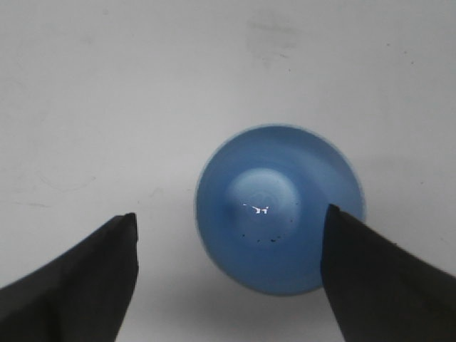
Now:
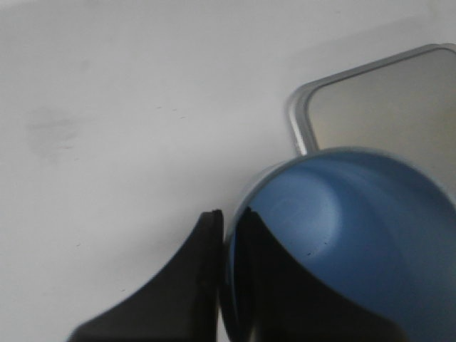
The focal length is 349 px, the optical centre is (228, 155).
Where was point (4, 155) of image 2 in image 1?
[219, 43]
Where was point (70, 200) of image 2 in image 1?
[269, 109]
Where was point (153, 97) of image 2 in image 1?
[385, 32]
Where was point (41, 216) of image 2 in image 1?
[237, 115]
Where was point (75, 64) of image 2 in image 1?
out of view
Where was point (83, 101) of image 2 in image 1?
[312, 15]
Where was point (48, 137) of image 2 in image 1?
[266, 40]
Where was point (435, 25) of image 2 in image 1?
out of view
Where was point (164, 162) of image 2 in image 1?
[378, 102]
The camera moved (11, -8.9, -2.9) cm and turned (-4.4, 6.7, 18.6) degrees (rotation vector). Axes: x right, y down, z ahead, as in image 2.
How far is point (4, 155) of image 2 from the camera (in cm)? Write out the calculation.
Match in image 1: (219, 43)
Lens distortion: small
Corrected for the turn = (219, 43) rotated by (4.4, -6.7, -18.6) degrees = (136, 27)
Shift in x = 136 − 4 = 132 px
Pixels from centre = 136 − 228 = -92 px
Depth = (focal length × move right − pixels from centre × move ahead) / shift = (349 × 11 − (-92) × (-2.9)) / 132 = (3839 − 266.8) / 132 = 3572.2 / 132 = 27.1 cm
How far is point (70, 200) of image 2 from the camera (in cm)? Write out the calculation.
Match in image 1: (269, 109)
Lens distortion: small
Corrected for the turn = (269, 109) rotated by (4.4, -6.7, -18.6) degrees = (208, 78)
Shift in x = 208 − 70 = 138 px
Pixels from centre = 208 − 228 = -20 px
Depth = (focal length × move right − pixels from centre × move ahead) / shift = (349 × 11 − (-20) × (-2.9)) / 138 = (3839 − 58) / 138 = 3781 / 138 = 27.4 cm
